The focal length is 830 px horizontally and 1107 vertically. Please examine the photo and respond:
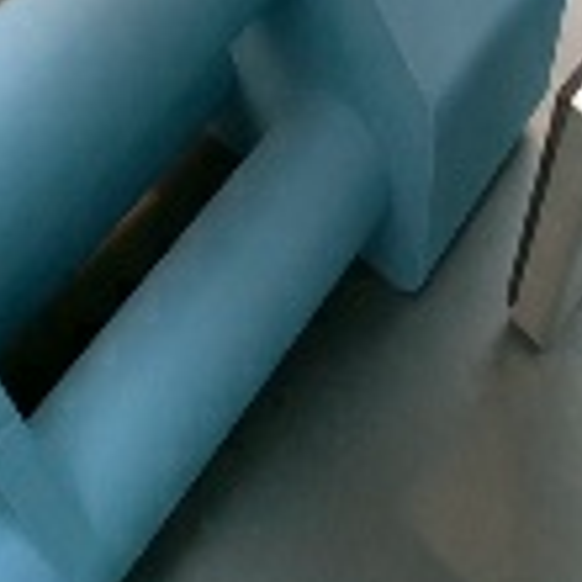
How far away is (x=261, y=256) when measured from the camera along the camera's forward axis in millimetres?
109

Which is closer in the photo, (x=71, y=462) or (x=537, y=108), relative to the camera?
(x=71, y=462)

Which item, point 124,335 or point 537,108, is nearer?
point 124,335

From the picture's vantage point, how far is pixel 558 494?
11.6 centimetres

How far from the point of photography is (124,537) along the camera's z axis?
9.9cm

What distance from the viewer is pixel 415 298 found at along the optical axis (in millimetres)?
132

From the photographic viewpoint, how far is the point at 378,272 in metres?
0.135

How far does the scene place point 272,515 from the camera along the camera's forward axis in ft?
0.381

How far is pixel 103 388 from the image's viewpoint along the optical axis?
0.328 feet

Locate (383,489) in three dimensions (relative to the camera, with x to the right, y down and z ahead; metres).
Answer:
(0.013, 0.021, 0.118)

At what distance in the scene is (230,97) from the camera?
13.6 centimetres

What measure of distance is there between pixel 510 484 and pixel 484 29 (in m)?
0.048

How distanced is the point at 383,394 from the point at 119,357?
4.2 cm

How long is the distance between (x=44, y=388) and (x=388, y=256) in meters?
0.055

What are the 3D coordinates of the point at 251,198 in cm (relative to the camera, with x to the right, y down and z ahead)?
(-0.5, -0.9, 11.1)

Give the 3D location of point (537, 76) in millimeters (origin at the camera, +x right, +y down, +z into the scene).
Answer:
(41, -27, 136)

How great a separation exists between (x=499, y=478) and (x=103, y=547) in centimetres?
5.6

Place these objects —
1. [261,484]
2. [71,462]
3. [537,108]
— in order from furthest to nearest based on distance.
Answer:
[537,108] > [261,484] > [71,462]

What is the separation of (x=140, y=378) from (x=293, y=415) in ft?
0.097

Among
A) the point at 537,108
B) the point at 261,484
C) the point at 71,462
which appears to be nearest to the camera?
the point at 71,462

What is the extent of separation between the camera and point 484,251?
0.137 metres
